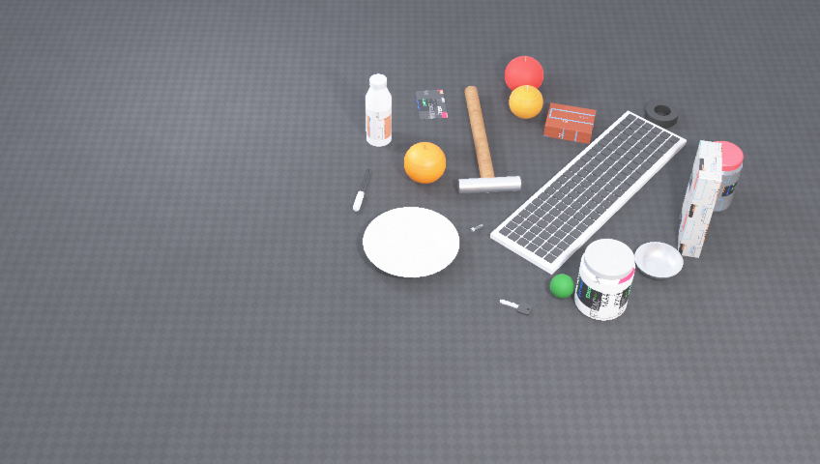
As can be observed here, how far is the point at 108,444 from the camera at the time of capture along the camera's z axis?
160.0 centimetres

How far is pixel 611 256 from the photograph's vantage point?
1.714 meters

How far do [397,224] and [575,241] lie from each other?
30.7 centimetres

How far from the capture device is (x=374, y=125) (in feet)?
6.622

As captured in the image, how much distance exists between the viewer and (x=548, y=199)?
1.937 m

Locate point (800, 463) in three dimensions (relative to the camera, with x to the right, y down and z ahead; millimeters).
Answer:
(566, 336, 1590)

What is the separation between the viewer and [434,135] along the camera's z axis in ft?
6.815

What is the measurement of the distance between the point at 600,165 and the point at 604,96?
0.224 m

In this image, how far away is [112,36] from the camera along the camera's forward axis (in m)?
2.283

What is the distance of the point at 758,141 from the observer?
6.811 feet

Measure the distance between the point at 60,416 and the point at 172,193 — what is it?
19.06 inches

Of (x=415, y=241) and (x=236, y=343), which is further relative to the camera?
(x=415, y=241)

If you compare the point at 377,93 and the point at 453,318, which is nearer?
the point at 453,318

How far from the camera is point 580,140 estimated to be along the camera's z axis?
2.065 meters

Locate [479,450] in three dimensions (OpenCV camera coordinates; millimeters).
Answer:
(101, 319, 1599)

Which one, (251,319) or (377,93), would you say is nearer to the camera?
(251,319)

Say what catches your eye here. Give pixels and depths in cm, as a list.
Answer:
- ball [562,286]: 177.4 cm
- hammer [483,156]: 200.2 cm

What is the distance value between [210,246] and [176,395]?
308 millimetres
